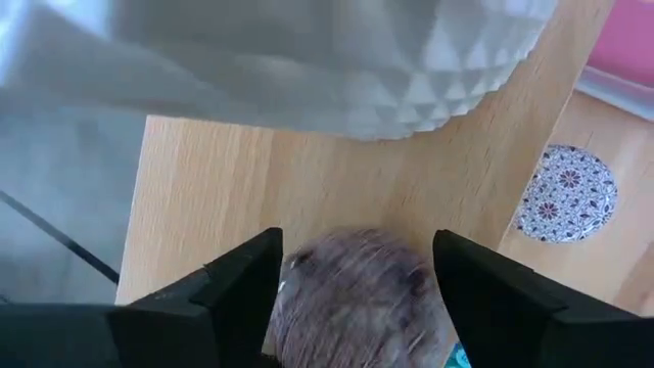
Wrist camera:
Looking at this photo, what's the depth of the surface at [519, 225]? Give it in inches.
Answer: 9.0 inches
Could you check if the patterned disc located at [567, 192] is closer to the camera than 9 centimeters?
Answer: no
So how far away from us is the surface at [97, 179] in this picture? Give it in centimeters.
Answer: 150.1 centimeters
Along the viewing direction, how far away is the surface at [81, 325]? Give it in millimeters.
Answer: 36 millimeters
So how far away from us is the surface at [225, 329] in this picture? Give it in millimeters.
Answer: 59 millimeters
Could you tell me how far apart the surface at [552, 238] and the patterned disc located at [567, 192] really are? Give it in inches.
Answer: 1.3 inches
